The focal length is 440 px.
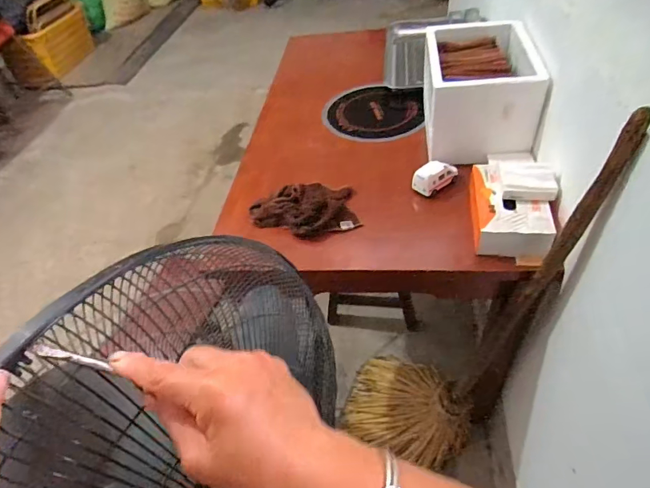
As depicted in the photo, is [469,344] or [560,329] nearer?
[560,329]

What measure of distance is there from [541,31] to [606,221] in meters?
0.47

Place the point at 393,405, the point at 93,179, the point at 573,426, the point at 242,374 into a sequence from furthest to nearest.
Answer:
the point at 93,179
the point at 393,405
the point at 573,426
the point at 242,374

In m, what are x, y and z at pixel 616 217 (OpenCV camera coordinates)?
(0.401, -0.037, 0.600)

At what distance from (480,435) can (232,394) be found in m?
1.12

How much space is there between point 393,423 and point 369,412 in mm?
84

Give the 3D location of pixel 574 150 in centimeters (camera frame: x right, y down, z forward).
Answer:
(44.4, -16.7, 77.6)

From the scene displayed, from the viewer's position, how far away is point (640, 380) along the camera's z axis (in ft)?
1.87

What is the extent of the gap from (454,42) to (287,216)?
1.888ft

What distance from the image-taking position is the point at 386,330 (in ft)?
4.88

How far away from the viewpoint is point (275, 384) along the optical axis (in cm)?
26.2

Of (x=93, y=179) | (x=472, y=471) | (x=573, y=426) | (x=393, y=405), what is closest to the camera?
(x=573, y=426)

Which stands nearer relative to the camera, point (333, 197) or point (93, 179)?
point (333, 197)

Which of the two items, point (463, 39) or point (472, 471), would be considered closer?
point (463, 39)

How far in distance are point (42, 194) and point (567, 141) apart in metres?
2.39

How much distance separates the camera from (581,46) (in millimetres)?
763

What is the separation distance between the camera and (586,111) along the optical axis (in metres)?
0.74

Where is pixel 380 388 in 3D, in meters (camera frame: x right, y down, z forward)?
(0.169, 0.438, 1.323)

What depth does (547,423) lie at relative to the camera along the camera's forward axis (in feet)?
2.59

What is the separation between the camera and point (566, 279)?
752 millimetres

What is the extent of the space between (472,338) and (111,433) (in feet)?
3.72

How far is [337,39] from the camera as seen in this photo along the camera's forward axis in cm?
142.8

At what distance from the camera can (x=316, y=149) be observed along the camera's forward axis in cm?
104.8
